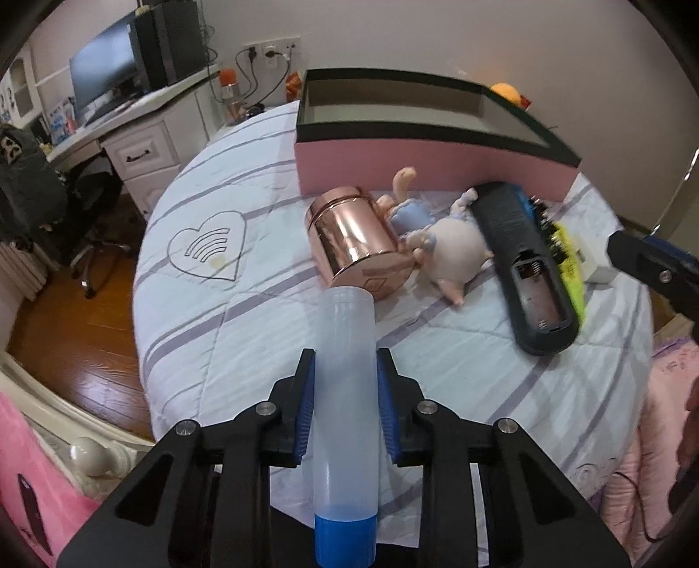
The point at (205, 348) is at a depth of 13.0 centimeters.
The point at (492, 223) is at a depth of 17.2 centimeters.
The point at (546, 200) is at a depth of 21.0 centimeters.
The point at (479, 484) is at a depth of 8.8 centimeters.
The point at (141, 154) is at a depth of 63.5 centimeters.
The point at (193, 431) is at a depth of 6.0 centimeters.
